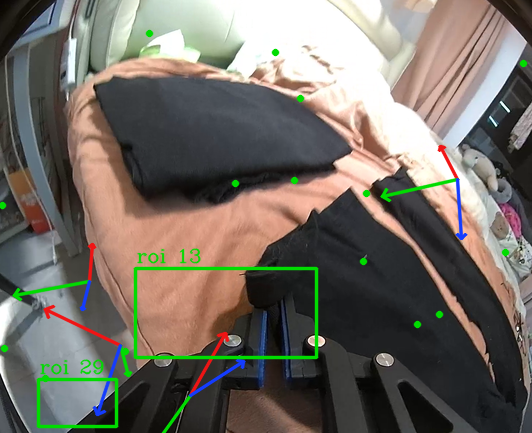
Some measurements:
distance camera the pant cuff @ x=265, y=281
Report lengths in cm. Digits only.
10.1

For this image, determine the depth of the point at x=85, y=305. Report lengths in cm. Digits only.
41.1

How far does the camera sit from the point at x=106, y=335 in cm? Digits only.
39.3

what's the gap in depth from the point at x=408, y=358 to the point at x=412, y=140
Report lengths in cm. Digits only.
58.0

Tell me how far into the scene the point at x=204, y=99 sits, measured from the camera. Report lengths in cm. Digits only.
24.3

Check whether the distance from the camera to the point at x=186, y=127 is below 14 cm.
No

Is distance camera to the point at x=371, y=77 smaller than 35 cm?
No

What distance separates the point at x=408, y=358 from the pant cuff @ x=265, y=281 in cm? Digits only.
17.1

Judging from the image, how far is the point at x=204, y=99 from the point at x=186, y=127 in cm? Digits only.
8.8

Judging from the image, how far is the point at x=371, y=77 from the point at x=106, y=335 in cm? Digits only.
108.6

